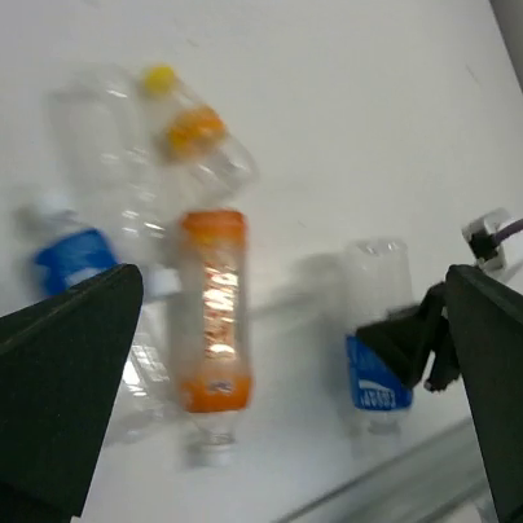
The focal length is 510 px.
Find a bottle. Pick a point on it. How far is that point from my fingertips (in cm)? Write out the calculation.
Where the fingertips would meet: at (291, 275), depth ≈ 14.9 cm
Bottle: at (209, 334), depth ≈ 43.0 cm
Ahead = object depth - fingertip depth = 43.0 - 14.9 = 28.1 cm
Right of the fingertips ≈ -8.1 cm
Down from the fingertips ≈ 8.2 cm
Straight-line distance = √(ahead² + right² + down²) = √(28.1² + (-8.1)² + 8.2²) = 30.4 cm
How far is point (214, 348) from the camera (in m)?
0.427
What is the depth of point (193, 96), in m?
0.548
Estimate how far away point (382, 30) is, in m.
0.724
